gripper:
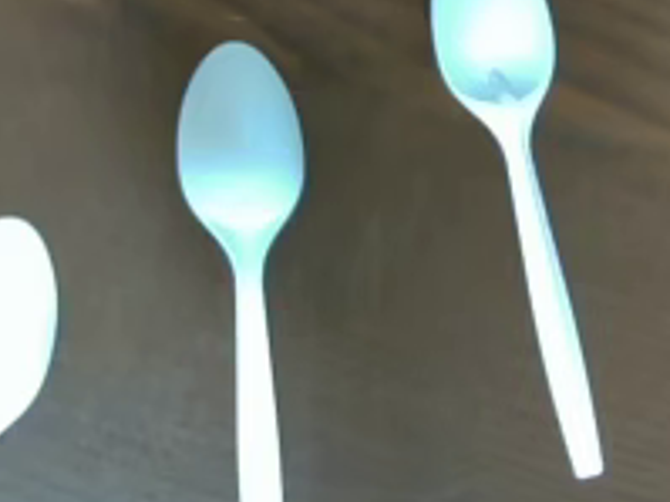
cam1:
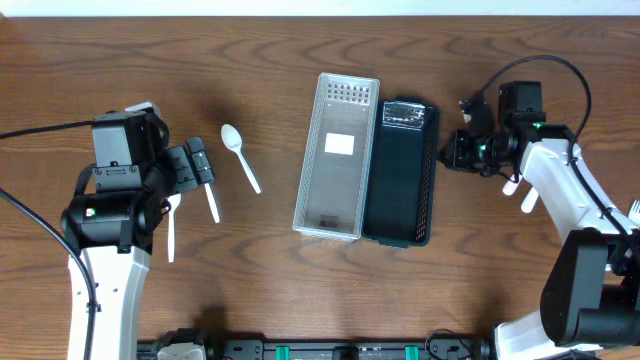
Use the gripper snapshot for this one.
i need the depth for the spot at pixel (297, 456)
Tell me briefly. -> Depth: 31.8 centimeters.
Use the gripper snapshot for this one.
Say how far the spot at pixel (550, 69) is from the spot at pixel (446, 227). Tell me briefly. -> Close to 5.9 centimeters.
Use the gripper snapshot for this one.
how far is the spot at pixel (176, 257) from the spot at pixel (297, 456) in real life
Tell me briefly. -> Around 6.7 centimeters, point to point.
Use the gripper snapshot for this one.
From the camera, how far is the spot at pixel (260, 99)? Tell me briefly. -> 32.6 centimeters, roughly.
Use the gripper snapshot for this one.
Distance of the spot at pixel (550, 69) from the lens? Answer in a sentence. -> The spot at pixel (550, 69) sits about 33.5 centimeters away.
